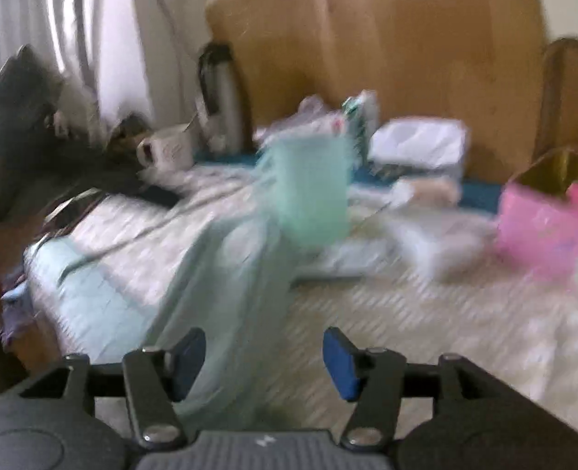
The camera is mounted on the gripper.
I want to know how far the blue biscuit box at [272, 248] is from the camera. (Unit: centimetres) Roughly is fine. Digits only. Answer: not found
What is the direct line distance between the point at [88, 6] and the point at [319, 423] (centimetres)? Roughly is fine. Digits only. Answer: 123
How far off is the patterned bed cover at [433, 325] from whoever took this picture (centimetres)? Roughly is fine. Digits only. Answer: 23
Estimate the camera's range to the point at [302, 400]. (Unit: centimetres) Roughly is fine. Digits only. Answer: 19
